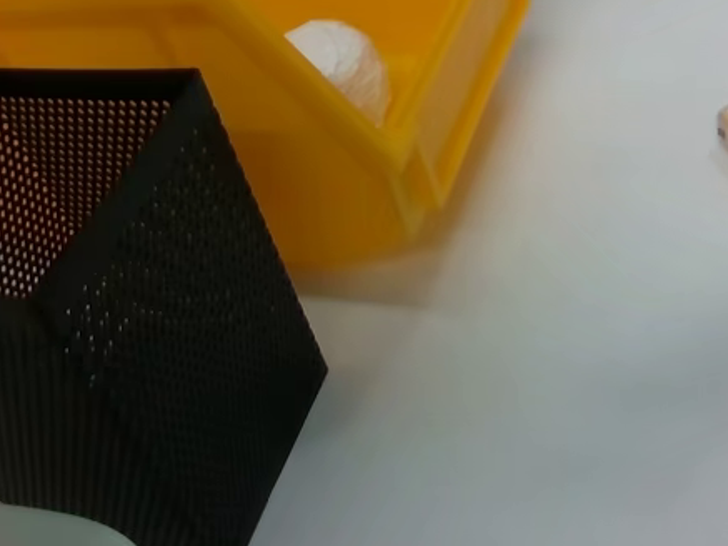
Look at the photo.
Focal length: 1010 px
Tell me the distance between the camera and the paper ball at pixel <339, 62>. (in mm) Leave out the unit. 336
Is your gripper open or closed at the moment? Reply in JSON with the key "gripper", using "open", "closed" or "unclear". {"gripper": "unclear"}
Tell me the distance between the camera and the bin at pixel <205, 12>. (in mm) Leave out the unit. 249
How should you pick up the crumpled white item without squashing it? Grip it lightly
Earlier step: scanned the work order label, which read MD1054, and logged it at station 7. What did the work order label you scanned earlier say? MD1054
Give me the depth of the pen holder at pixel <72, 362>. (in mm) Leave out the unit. 199
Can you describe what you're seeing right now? A black mesh container stands in front of a yellow plastic bin holding a crumpled white object, all on a pale, smooth surface.
